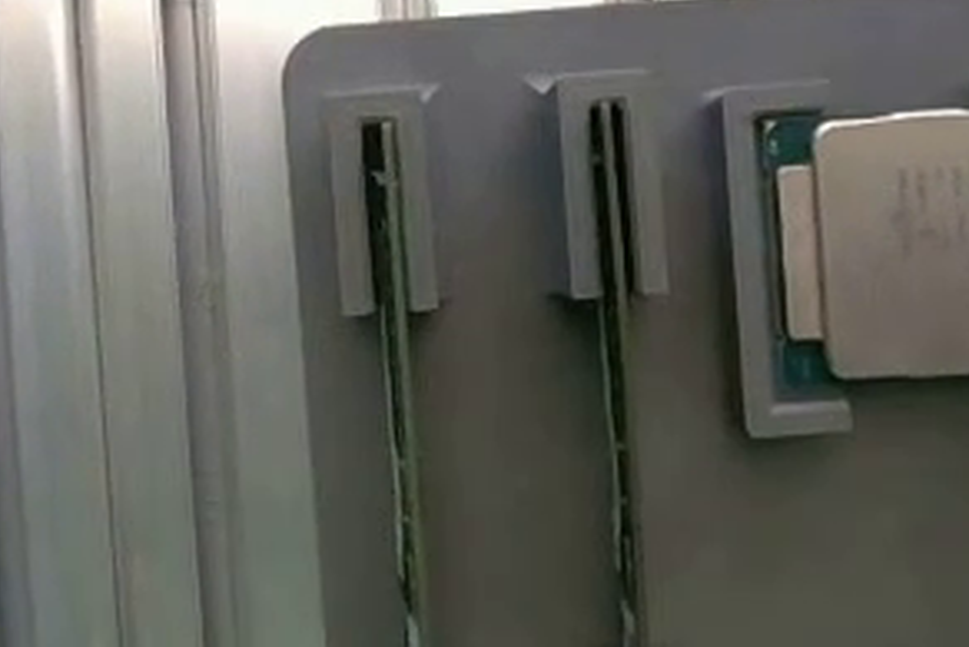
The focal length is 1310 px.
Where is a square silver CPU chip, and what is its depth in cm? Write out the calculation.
Position in the image: (934, 230)
Opposite edges: (927, 114), (944, 376)
Span in pixels = sqrt((944 - 927)^2 + (376 - 114)^2) = 263 px
Actual span ≈ 4.3 cm
Distance from the camera = focal length * actual span / span in pixels = 1310 * 4.3 / 263 = 21.4 cm
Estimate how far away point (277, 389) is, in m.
0.234
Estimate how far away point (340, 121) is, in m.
0.208
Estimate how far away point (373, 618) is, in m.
0.230
